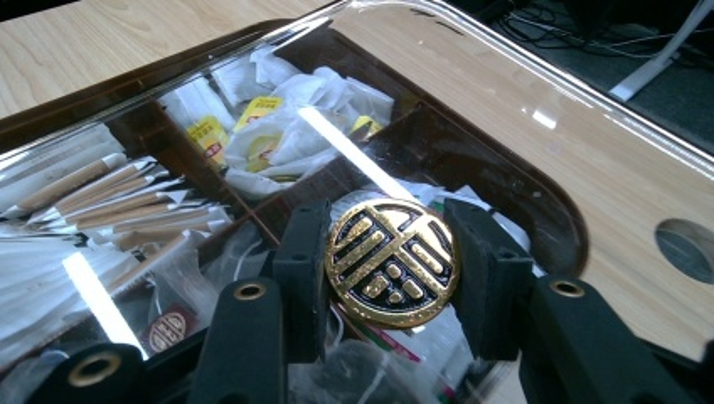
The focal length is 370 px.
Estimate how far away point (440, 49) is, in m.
0.365
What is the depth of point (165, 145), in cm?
25.1
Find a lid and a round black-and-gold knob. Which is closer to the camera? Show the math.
Lid: pixel (522, 108), depth: about 32.2 cm
Round black-and-gold knob: pixel (391, 261), depth: about 8.8 cm
Compare the depths: 8.8 < 32.2
Closer: round black-and-gold knob
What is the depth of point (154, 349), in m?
0.128
